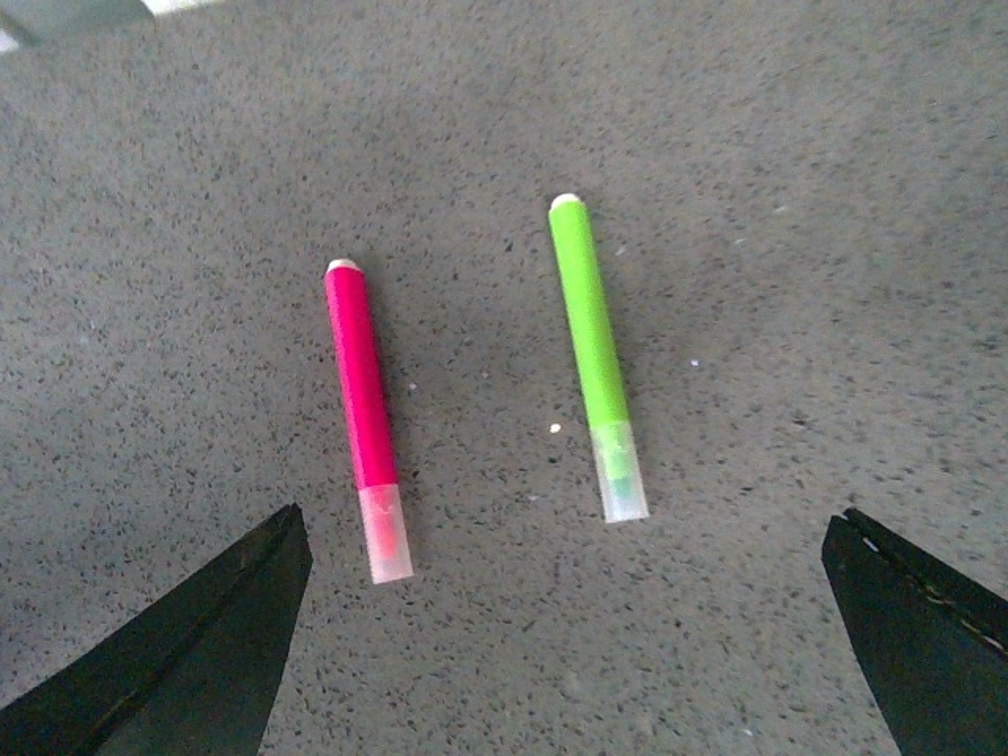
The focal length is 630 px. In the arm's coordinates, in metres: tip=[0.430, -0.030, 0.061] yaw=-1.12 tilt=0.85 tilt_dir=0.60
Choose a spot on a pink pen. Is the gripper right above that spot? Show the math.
Pink pen: pixel (369, 429)
Where the gripper would land: (588, 561)
Offset right in the image ~ -0.081 m
Offset up in the image ~ 0.048 m
Image right, in the arm's axes = (cos(yaw), sin(yaw)) = (cos(-1.12), sin(-1.12)) = (0.436, -0.900)
Image up, in the arm's axes = (-sin(yaw), cos(yaw)) = (0.900, 0.436)
Move = offset right * image right + offset up * image up = -0.081 * (0.436, -0.900) + 0.048 * (0.900, 0.436) = (0.008, 0.094) m
Goal = tip + move = (0.430, -0.030) + (0.008, 0.094) = (0.438, 0.064) m
Distance to move = sqrt(0.008**2 + 0.094**2) = 0.094 m
Lined up (within 0.02 m)? 0.094 >= 0.02, so no
